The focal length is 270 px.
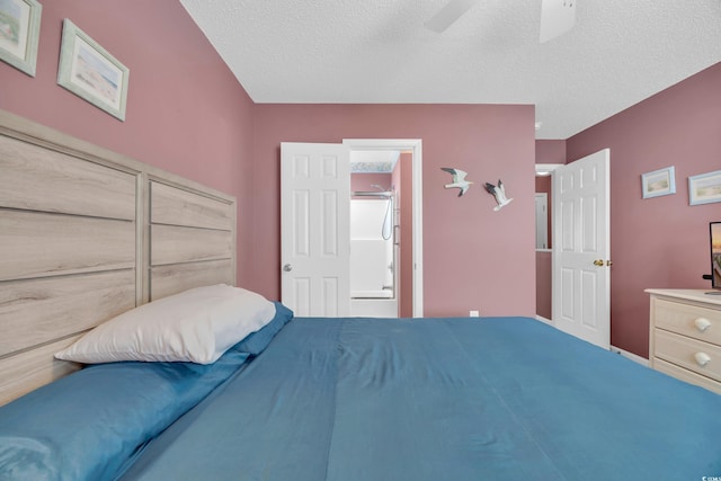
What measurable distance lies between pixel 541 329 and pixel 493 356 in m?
0.54

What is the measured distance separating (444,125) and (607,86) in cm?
135

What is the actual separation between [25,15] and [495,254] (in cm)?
309

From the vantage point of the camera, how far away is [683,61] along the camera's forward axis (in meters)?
2.00

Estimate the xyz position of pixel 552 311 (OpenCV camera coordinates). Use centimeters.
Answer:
(244, 90, 343)

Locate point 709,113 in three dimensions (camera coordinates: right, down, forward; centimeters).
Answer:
(272, -99, 211)

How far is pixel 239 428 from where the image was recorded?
0.68 meters

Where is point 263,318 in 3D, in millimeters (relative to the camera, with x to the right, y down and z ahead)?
(-433, 345, 1199)

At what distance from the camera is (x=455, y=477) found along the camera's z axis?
1.80 feet

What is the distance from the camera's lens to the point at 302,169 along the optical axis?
256 cm

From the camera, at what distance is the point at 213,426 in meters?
0.68

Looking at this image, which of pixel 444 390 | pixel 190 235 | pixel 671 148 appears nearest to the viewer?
pixel 444 390

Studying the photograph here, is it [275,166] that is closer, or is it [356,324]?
[356,324]

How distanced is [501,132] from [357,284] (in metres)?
3.36

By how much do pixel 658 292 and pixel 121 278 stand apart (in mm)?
3222

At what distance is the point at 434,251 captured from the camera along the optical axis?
8.71ft

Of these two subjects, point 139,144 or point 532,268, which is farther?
point 532,268

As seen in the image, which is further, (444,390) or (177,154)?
(177,154)

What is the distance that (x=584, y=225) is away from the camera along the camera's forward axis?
298 centimetres

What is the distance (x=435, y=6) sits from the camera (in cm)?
152

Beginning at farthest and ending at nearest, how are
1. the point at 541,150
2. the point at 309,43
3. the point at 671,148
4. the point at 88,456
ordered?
1. the point at 541,150
2. the point at 671,148
3. the point at 309,43
4. the point at 88,456

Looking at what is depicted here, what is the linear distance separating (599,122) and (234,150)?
3837 millimetres

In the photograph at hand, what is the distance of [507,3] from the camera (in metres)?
1.52
